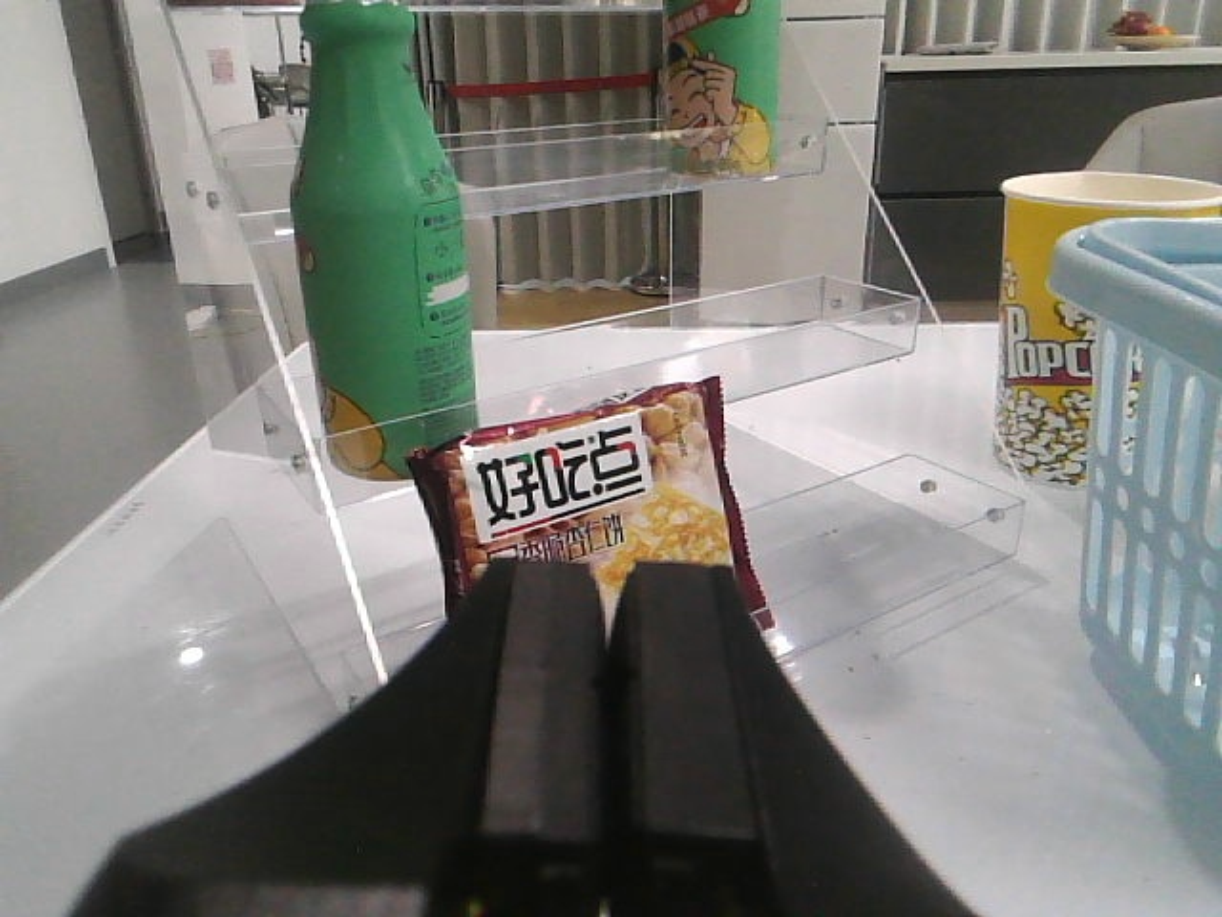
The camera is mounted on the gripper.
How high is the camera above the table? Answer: 10.4 inches
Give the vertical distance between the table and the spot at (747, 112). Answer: 9.1 inches
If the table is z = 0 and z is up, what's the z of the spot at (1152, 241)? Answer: 7.1 inches
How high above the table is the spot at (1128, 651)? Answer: 1.1 inches
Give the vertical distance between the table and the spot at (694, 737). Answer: 8.2 inches
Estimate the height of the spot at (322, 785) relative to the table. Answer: 8.5 inches
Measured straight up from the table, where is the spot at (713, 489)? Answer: 3.4 inches
